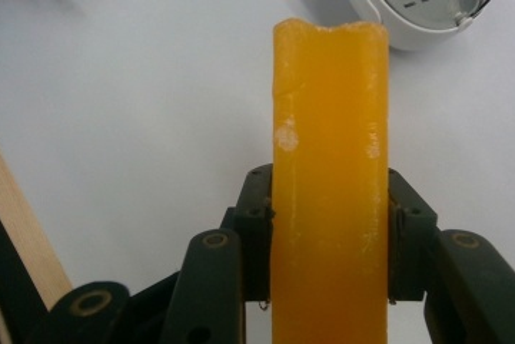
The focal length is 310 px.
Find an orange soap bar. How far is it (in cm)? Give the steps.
Pixel: (329, 182)
Edge pixels: (272, 181), (387, 181)
Apparent size = 387 − 272 = 115 px
Physical size ≈ 3.0 cm
Depth = focal length × physical size ÷ apparent size = 310 × 3.0 ÷ 115 = 8.1 cm
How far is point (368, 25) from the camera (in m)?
0.083
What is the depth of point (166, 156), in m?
0.214
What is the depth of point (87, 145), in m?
0.213
